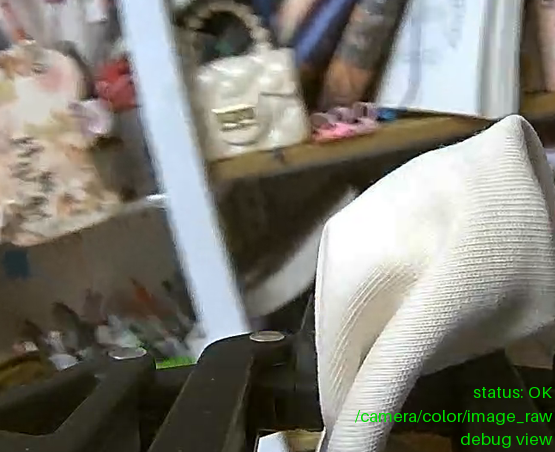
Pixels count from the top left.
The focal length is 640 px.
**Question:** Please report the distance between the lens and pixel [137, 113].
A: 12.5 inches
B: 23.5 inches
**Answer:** B

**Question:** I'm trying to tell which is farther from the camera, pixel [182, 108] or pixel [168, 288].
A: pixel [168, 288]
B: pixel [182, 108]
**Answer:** A

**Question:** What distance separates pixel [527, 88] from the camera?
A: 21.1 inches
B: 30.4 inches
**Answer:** A

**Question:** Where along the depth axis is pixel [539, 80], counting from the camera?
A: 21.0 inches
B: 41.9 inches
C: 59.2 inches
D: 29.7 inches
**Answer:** A

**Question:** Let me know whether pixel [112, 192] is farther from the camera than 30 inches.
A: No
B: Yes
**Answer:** A

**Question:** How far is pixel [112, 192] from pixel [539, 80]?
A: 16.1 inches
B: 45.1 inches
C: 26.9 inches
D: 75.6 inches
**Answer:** A

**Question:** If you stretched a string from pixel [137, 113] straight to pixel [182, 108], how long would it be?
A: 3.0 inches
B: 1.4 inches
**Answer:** A

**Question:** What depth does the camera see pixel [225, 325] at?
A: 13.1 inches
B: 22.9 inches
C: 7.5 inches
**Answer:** B

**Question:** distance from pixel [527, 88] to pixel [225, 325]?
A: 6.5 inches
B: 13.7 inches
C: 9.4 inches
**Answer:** B

